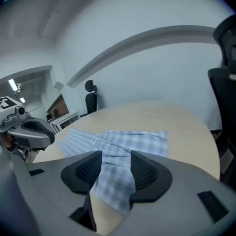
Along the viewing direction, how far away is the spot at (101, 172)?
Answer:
Roughly 145 mm from the viewpoint.
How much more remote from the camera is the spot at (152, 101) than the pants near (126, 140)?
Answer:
Just about 340 mm.
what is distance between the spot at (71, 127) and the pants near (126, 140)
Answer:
Straight line: 569 mm.
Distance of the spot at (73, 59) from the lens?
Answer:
Looks like 941 mm.
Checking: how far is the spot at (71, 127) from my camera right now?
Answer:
Somewhere near 560 mm.
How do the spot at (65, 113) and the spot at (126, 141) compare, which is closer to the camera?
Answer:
The spot at (126, 141) sits closer.
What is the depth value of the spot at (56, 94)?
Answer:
Looks like 1980 mm.
